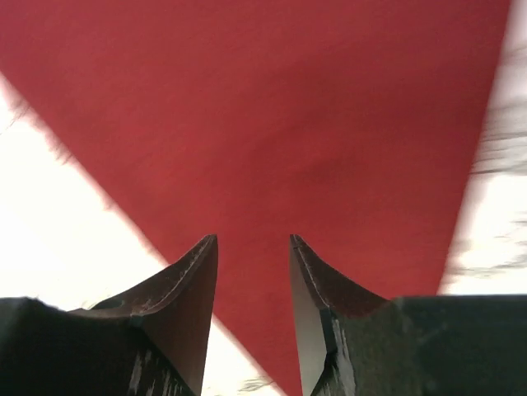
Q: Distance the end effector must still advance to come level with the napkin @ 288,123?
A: Approx. 3.7 inches.
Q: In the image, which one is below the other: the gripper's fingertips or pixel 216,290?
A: Pixel 216,290 appears below the gripper's fingertips in the image.
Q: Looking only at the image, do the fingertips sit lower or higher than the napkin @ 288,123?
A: The fingertips are lower in the image.
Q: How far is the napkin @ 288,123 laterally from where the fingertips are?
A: That's 0.9 inches to the right.
